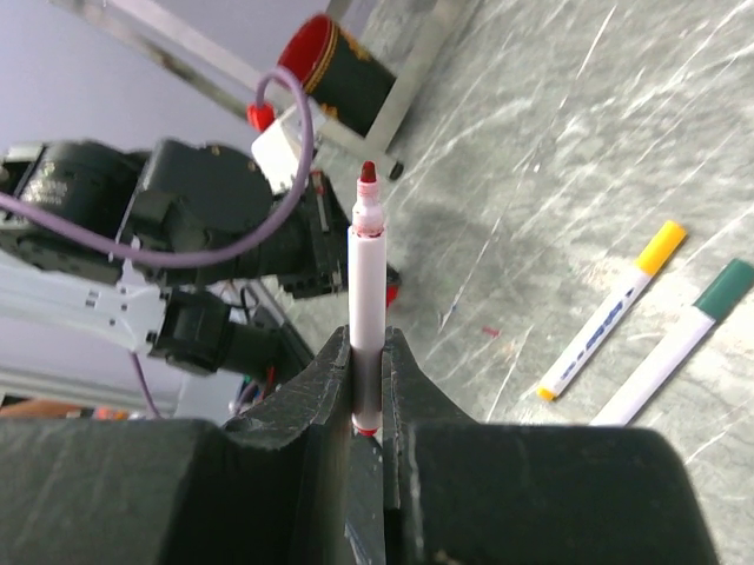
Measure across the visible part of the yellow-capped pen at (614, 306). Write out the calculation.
True span: about 12.2 cm
Endpoints: (543, 397), (679, 225)
Apparent span = sqrt((679 - 543)^2 + (397 - 225)^2) = 219 px
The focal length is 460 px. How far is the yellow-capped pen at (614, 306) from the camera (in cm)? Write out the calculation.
Distance from the camera = focal length * true span / apparent span = 460 * 12.2 / 219 = 25.6 cm
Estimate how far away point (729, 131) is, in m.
0.25
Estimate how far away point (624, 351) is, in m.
0.26
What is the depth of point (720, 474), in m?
0.20
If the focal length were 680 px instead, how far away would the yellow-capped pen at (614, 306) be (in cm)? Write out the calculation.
Distance from the camera = focal length * true span / apparent span = 680 * 12.2 / 219 = 37.9 cm
